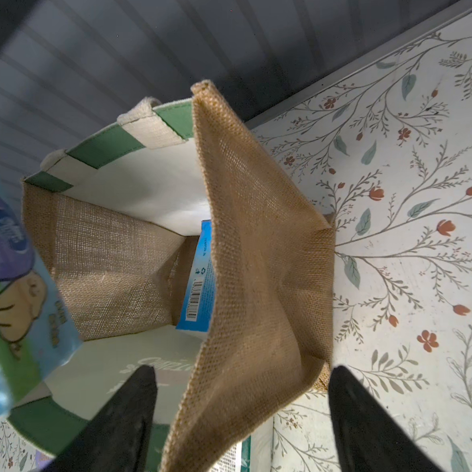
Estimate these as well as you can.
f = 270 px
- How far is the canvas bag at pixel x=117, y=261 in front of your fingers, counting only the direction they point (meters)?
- Counting only the direction the gripper points, the canvas bag at pixel x=117, y=261 is ahead of the jaw tips by 0.193 m.
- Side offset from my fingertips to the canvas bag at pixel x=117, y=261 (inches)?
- The left-right offset of the canvas bag at pixel x=117, y=261 with respect to the end effector is 5.8 in to the left.
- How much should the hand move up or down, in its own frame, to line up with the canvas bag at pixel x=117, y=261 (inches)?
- The gripper's vertical error to the canvas bag at pixel x=117, y=261, expressed in its own frame, is 3.1 in down.
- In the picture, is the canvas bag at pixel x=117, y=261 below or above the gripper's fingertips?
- In the picture, the canvas bag at pixel x=117, y=261 is above the gripper's fingertips.
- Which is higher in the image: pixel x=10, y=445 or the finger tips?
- In the image, the finger tips appear higher than pixel x=10, y=445.
